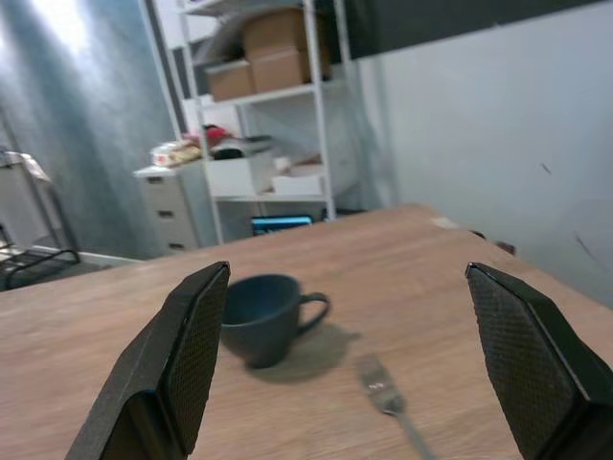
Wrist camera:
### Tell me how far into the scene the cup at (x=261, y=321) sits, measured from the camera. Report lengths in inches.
12.9 in

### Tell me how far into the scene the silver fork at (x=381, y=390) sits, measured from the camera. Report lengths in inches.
12.3 in

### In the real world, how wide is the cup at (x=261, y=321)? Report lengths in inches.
3.5 in

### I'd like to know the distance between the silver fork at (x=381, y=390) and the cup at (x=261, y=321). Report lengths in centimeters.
11.4 cm

